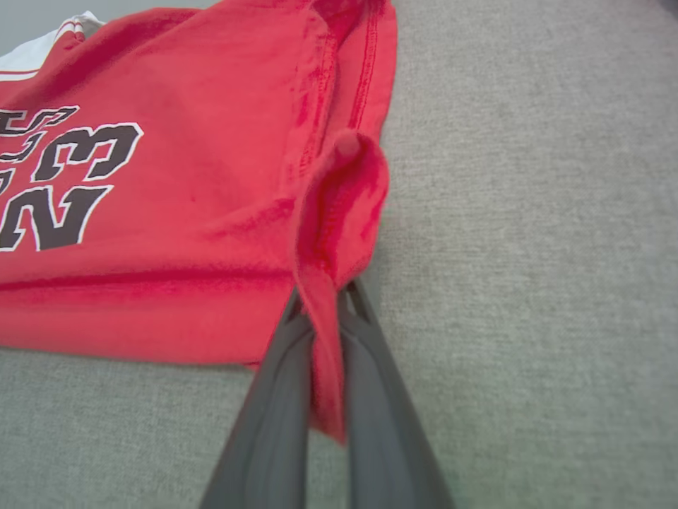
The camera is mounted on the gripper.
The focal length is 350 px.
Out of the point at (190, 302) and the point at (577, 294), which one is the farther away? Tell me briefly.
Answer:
That would be the point at (190, 302).
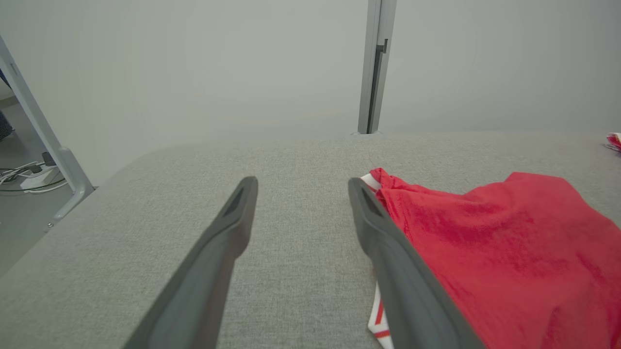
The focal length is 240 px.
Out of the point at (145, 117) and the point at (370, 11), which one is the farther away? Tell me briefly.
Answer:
That would be the point at (145, 117).
